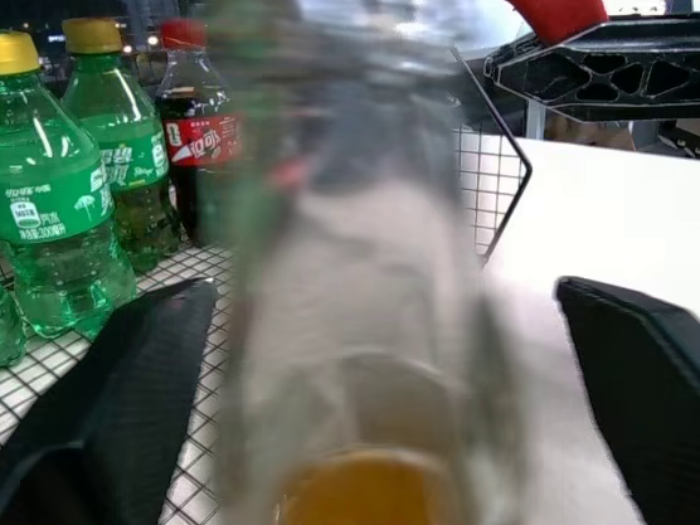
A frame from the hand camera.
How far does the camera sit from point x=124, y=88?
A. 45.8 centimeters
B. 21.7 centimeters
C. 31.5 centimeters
C.
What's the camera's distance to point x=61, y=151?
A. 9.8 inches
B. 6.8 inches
A.
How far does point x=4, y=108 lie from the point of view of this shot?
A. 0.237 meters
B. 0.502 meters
A.
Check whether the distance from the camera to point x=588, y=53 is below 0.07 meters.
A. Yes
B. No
B.
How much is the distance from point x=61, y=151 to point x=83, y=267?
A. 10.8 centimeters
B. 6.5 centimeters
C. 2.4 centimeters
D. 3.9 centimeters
B.
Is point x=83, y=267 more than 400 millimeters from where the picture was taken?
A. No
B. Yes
A.
